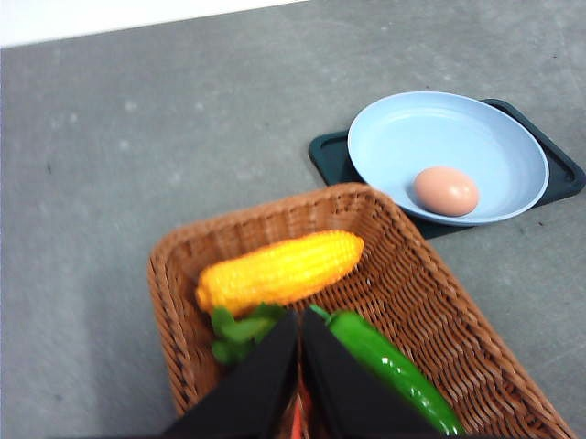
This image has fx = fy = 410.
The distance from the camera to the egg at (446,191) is 15.1 in.
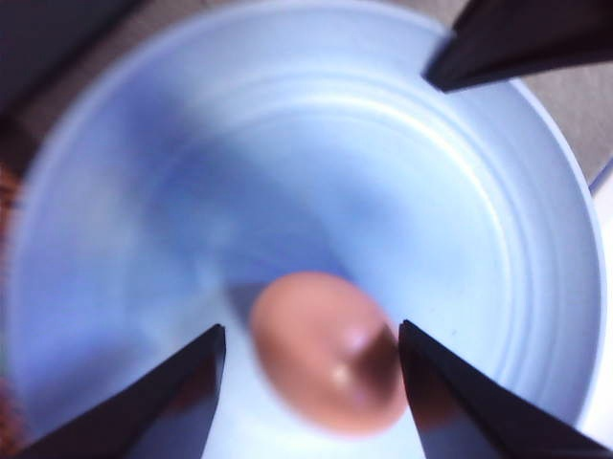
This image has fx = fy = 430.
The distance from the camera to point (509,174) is 7.4 in.
